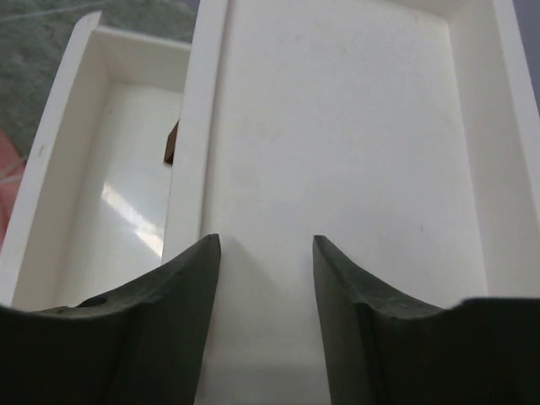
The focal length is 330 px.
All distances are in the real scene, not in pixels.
Length of the straight line joining point (72, 54) and point (335, 83)? A rough figure will do. Tell me briefly.
About 22 centimeters.
Work out how far point (79, 217) is from the camera's viewpoint. A rough figure will do. Answer in a sentence.
The depth is 29 centimeters.
Find the depth of point (264, 350). A rough figure will do. Tell me briefly.
15 centimeters or so.
Depth to point (245, 209), please. A rough figure will do. Answer in a sentence.
It's roughly 17 centimeters from the lens.
how far away is point (203, 15) from the camera in this shot
A rough figure will do. Answer in a sentence.
Its depth is about 19 centimeters.
Could you estimate how far point (351, 76) is from the camera? A rough figure will do. Tell me briefly.
Roughly 21 centimeters from the viewpoint.
What depth would a depth sensor at the camera report for point (72, 54)? A rough figure will do. Tell me briefly.
Somewhere near 27 centimeters.
how far is point (79, 217) from point (264, 350) in real life
A rough figure will do. Answer in a sentence.
They're about 23 centimeters apart.
